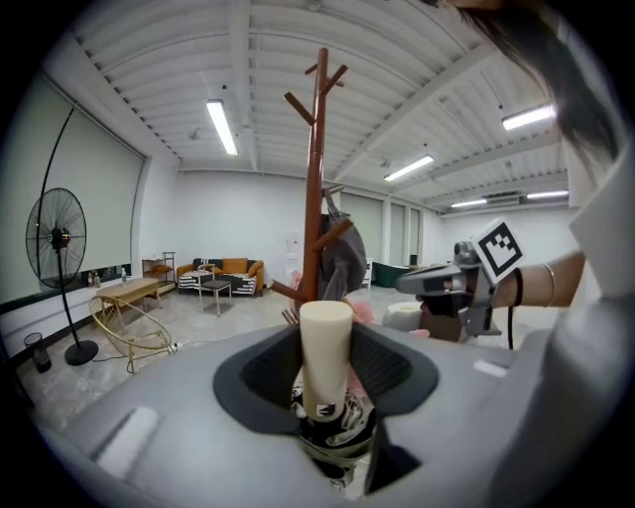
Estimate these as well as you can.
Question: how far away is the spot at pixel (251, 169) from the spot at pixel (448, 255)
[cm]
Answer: I get 648.5 cm.

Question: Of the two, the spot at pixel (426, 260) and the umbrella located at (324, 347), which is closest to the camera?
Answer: The umbrella located at (324, 347) is the nearer one.

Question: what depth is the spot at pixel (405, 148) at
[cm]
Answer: 210.2 cm or so.

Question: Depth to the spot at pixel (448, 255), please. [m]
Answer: I'd estimate 4.261 m.

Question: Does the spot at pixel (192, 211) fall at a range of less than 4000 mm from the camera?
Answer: Yep

